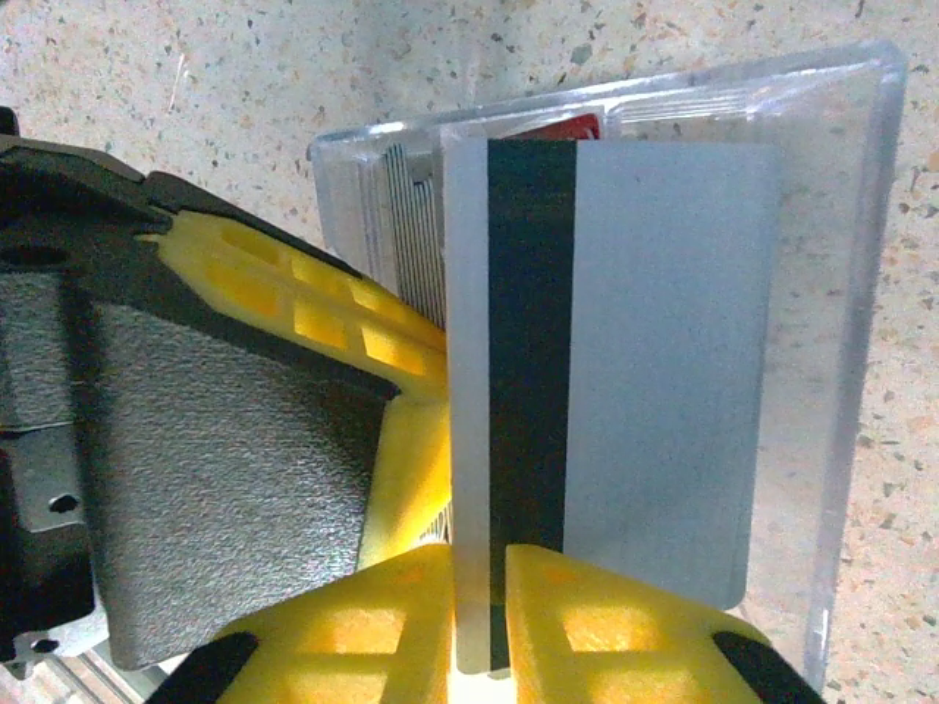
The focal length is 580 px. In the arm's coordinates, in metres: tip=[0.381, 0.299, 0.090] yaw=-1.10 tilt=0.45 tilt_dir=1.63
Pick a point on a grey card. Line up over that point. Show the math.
Grey card: at (646, 367)
Where the gripper would land: (480, 571)
Error right in the picture ≈ 0.021 m
Error up in the picture ≈ 0.032 m
Picture right, in the arm's axes = (cos(yaw), sin(yaw)) = (cos(-1.10), sin(-1.10)) = (0.454, -0.891)
Picture up, in the arm's axes = (-sin(yaw), cos(yaw)) = (0.891, 0.454)
Move = error right * picture right + error up * picture up = 0.021 * (0.454, -0.891) + 0.032 * (0.891, 0.454) = (0.038, -0.004) m
Target = tip + move = (0.381, 0.299) + (0.038, -0.004) = (0.419, 0.295) m
Length of the move = sqrt(0.038^2 + (-0.004)^2) = 0.038 m
Lined up before the move (within 0.02 m)? 0.038 >= 0.02, so no
